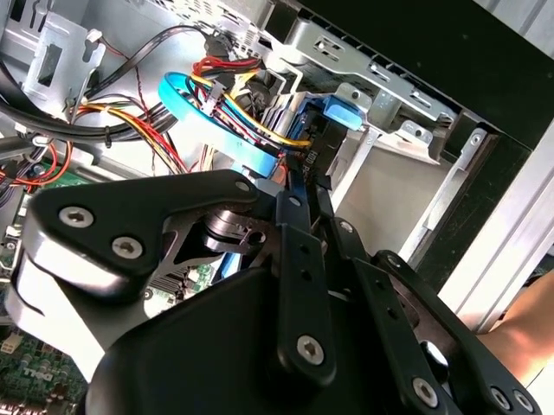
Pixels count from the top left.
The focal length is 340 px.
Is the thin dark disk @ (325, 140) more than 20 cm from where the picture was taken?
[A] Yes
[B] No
B
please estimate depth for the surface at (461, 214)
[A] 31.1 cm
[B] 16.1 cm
B
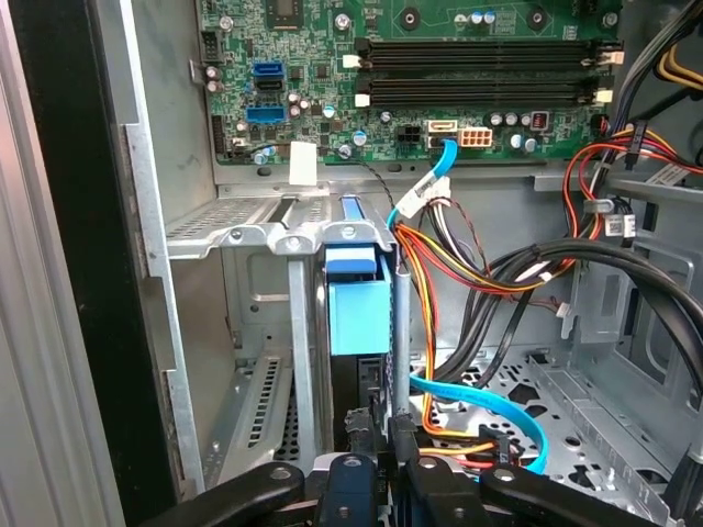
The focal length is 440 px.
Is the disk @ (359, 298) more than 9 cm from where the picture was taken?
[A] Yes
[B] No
A
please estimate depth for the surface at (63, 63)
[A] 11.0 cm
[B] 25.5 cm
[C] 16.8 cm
A
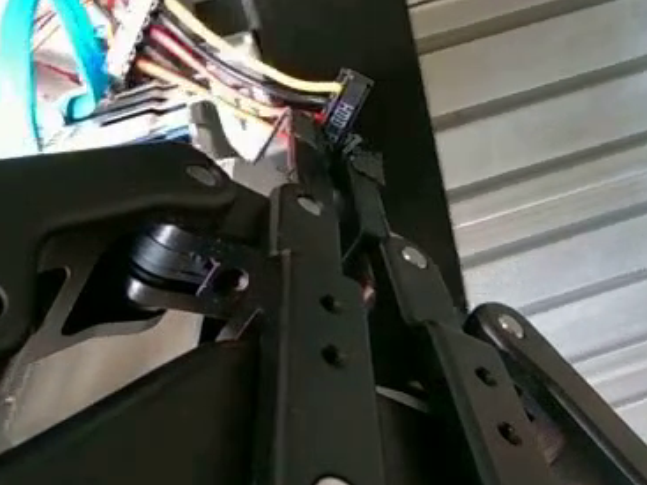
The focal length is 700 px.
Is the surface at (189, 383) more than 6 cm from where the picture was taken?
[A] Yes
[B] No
A
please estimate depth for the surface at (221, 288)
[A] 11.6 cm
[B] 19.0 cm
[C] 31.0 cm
A
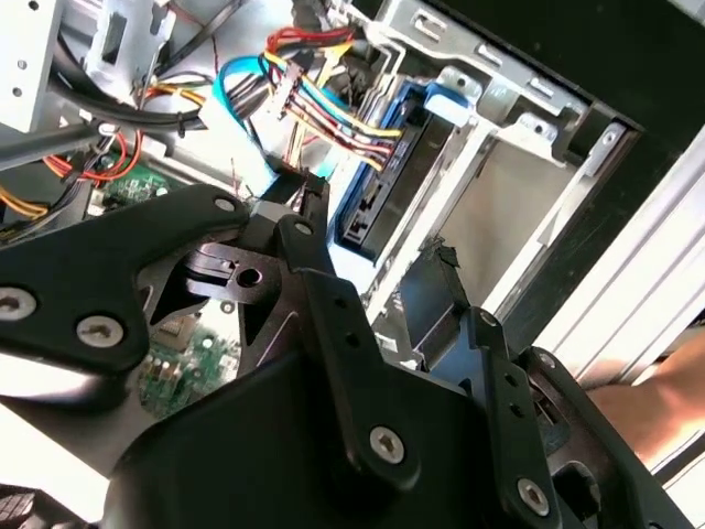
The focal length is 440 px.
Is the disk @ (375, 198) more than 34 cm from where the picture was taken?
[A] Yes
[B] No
B
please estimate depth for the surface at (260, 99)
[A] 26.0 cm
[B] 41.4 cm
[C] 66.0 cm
A
